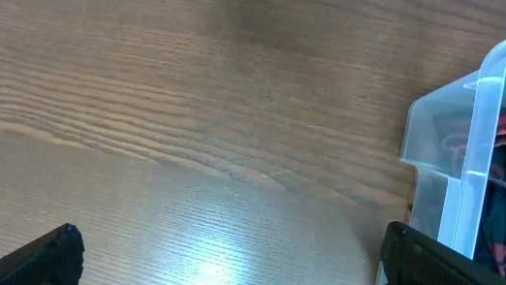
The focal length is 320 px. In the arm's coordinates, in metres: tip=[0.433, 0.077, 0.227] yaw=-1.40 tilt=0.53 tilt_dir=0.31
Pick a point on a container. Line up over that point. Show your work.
Container: pixel (460, 108)
Going straight down, the gripper lands at: (241, 175)
Error right in the picture ≈ 0.155 m
Error up in the picture ≈ 0.058 m
Picture right, in the arm's axes = (cos(yaw), sin(yaw)) = (cos(-1.40), sin(-1.40)) = (0.170, -0.985)
Picture up, in the arm's axes = (-sin(yaw), cos(yaw)) = (0.985, 0.170)
Move = error right × picture right + error up × picture up = 0.155 × (0.170, -0.985) + 0.058 × (0.985, 0.170) = (0.083, -0.143) m
Target = tip + move = (0.433, 0.077) + (0.083, -0.143) = (0.516, -0.066) m
Length of the move = √(0.083² + (-0.143)²) = 0.165 m
Lined up before moving (within 0.02 m)? 0.165 ≥ 0.02, so no
